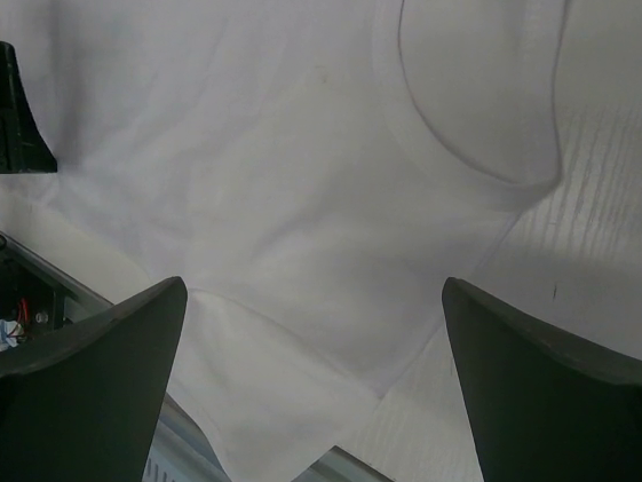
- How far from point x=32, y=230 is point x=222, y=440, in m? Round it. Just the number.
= 0.33
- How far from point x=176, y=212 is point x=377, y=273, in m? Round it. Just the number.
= 0.17
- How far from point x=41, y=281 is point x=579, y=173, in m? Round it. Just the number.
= 0.47
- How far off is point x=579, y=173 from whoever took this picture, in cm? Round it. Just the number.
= 18
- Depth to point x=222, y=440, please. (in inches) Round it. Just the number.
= 12
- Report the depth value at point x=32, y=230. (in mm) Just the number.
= 470
